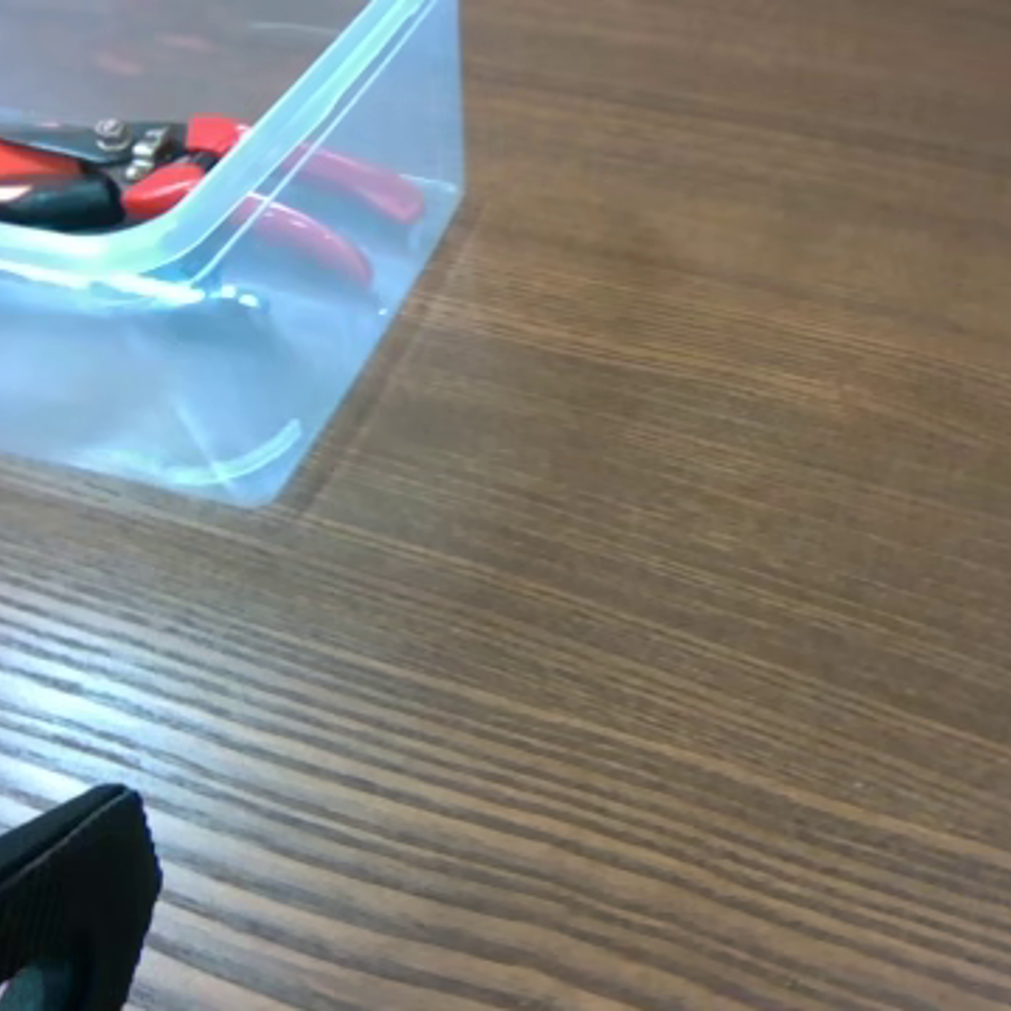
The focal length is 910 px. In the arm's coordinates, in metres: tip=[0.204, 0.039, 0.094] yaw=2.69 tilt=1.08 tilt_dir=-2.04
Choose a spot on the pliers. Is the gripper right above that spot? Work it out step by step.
Pliers: pixel (102, 178)
Spot straight below the gripper: (585, 1005)
Error right in the picture ≈ -0.176 m
Error up in the picture ≈ 0.258 m
Picture right, in the arm's axes = (cos(yaw), sin(yaw)) = (cos(2.69), sin(2.69)) = (-0.900, 0.436)
Picture up, in the arm's axes = (-sin(yaw), cos(yaw)) = (-0.436, -0.900)
Move = error right × picture right + error up × picture up = -0.176 × (-0.900, 0.436) + 0.258 × (-0.436, -0.900) = (0.046, -0.309) m
Target = tip + move = (0.204, 0.039) + (0.046, -0.309) = (0.250, -0.270) m
Distance to move = √(0.046² + (-0.309)²) = 0.312 m
Lined up (within 0.02 m)? 0.312 ≥ 0.02, so no
